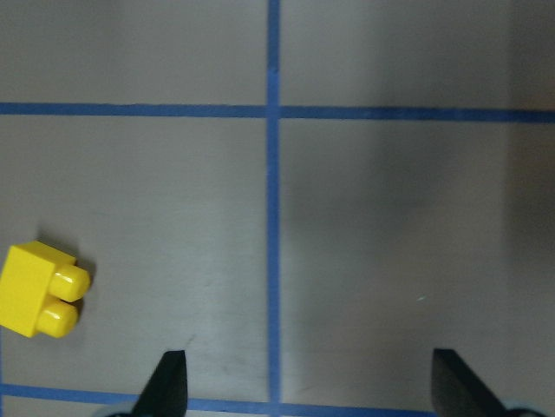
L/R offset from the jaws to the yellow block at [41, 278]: Left: 0.20 meters
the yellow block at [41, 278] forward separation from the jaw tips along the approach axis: 0.16 meters
